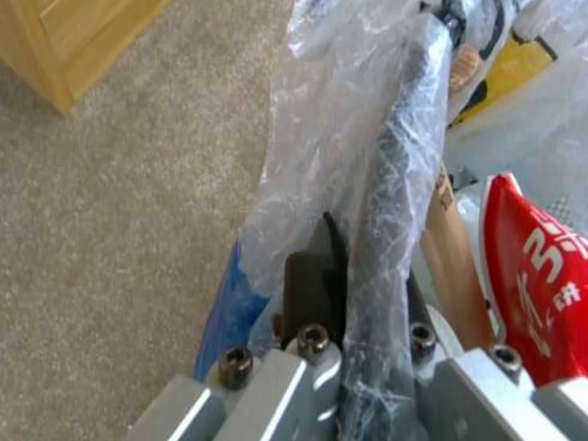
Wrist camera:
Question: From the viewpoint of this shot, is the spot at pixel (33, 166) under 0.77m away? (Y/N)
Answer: Y

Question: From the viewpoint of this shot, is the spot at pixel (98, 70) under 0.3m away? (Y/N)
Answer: N

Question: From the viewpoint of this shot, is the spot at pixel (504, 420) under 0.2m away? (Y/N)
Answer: Y

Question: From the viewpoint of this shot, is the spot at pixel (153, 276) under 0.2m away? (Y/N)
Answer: N

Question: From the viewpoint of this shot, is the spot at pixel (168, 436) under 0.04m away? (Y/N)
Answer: N

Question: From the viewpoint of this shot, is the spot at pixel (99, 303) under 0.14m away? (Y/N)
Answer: N

